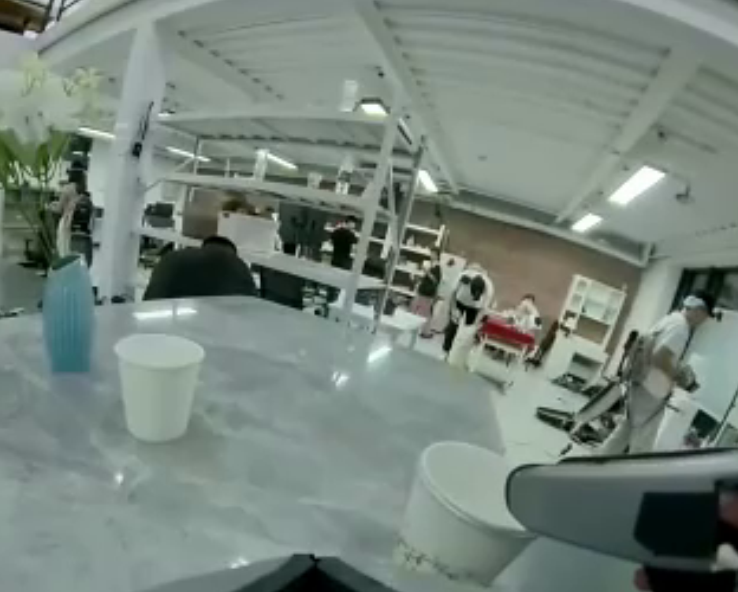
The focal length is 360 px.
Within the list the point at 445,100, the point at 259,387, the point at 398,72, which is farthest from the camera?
the point at 445,100

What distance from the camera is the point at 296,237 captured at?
225.67 inches

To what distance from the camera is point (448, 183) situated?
5285mm

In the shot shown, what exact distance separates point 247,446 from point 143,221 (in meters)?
3.031

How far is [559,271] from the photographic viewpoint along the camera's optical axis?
5.102 metres

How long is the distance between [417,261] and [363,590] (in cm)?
516.7

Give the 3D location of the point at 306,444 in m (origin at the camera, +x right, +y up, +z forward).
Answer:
(-0.058, -0.139, 0.313)

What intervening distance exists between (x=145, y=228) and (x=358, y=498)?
2.934 metres

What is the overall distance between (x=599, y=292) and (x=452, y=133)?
3.019m

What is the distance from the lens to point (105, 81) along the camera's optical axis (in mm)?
3476

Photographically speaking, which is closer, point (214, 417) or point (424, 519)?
point (424, 519)

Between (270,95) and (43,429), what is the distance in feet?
16.155

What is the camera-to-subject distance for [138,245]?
2631 mm

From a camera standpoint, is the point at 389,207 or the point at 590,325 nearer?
the point at 389,207

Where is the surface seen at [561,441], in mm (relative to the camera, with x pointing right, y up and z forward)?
(1933, -1332, 3150)

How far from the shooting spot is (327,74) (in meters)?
3.543

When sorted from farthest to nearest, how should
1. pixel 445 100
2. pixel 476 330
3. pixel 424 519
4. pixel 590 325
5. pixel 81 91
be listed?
pixel 590 325 → pixel 476 330 → pixel 445 100 → pixel 81 91 → pixel 424 519

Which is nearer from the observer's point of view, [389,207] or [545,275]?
[389,207]

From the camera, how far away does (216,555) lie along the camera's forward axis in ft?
0.527

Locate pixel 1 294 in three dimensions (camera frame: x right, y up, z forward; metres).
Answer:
(-3.197, 0.206, 2.243)

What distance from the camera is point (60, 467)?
17.8 centimetres

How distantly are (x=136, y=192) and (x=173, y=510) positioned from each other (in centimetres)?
306.0

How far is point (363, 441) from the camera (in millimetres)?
349
